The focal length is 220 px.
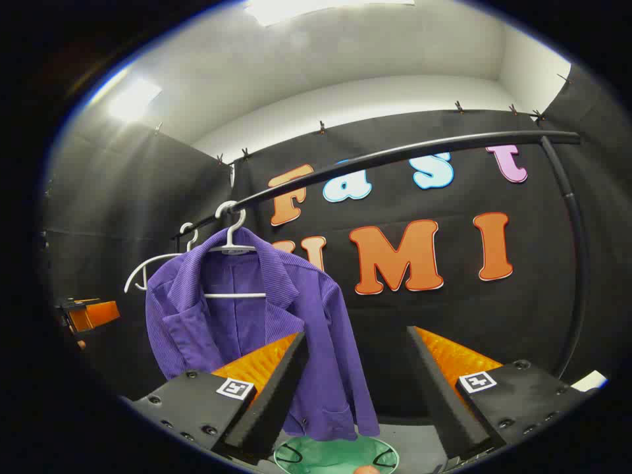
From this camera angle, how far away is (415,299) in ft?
2.514

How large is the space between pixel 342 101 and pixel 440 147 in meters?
1.784

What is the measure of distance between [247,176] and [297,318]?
1317 millimetres

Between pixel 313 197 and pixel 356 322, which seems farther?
pixel 313 197

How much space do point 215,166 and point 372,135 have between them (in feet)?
3.523

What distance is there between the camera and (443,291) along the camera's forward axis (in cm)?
71.4

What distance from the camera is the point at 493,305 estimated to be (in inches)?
22.98

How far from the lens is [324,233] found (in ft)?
3.354

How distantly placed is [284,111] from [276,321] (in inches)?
83.93

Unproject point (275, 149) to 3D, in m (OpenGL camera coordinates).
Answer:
(-0.296, 0.670, -1.316)

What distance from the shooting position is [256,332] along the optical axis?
0.372 meters

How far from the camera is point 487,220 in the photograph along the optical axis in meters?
0.657

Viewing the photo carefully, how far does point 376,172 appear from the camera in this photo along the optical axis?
37.28 inches

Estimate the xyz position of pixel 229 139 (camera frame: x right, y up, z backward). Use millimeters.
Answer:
(-1054, 1264, -2076)

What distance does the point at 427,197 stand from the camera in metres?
0.810

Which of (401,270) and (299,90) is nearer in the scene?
(401,270)

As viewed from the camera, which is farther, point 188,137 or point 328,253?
point 188,137

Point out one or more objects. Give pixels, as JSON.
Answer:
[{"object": "round green mesh laundry hamper", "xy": [335, 454]}]
